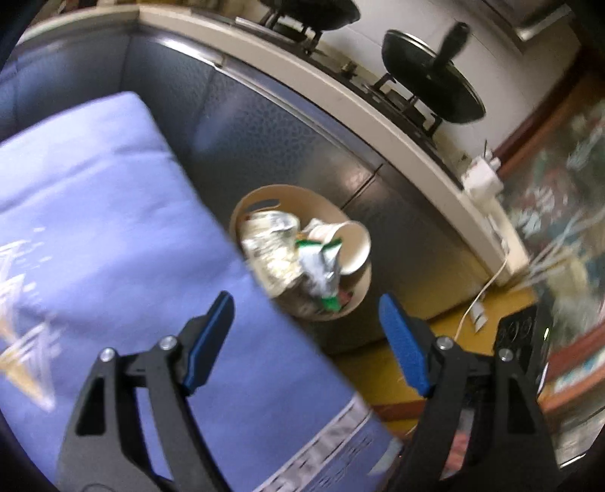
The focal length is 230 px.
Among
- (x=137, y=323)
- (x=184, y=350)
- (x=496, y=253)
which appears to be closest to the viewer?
(x=184, y=350)

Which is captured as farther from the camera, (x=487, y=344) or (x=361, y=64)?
(x=361, y=64)

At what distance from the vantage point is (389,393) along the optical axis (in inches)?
19.39

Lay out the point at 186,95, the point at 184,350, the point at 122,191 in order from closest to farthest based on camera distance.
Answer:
the point at 184,350, the point at 122,191, the point at 186,95

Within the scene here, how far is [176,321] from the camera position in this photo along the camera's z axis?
0.140 meters

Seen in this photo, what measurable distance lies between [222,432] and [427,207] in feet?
1.395

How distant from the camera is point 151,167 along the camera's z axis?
0.617ft

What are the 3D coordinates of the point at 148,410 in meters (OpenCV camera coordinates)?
(-0.107, 0.115, 0.099)

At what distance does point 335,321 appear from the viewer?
2.150 feet

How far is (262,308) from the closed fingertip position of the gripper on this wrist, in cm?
6.7

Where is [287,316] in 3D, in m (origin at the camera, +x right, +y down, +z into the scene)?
(-0.017, 0.066, 0.194)

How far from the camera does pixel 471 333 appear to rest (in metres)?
0.407

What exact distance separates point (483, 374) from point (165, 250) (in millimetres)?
208

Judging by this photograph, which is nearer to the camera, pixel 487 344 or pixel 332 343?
pixel 487 344

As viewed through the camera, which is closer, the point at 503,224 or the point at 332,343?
the point at 503,224

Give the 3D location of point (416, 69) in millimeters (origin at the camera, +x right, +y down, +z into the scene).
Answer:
(229, -356, 349)

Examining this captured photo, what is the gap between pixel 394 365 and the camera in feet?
1.859

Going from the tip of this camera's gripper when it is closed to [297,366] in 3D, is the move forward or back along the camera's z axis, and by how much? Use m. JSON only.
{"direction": "forward", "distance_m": 0.042}

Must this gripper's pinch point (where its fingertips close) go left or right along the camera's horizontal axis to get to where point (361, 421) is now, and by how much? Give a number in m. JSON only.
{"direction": "right", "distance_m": 0.054}

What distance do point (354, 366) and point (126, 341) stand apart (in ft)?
2.423

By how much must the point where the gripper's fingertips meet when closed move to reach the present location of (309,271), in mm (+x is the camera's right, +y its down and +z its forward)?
(4, 1, 141)

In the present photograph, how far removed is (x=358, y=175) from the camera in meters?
0.391

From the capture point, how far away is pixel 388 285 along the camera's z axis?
507 millimetres

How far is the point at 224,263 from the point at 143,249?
70 mm

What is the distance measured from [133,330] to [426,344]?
17.2 centimetres

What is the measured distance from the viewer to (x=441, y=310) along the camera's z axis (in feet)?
1.629

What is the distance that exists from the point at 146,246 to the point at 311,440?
21.1 cm
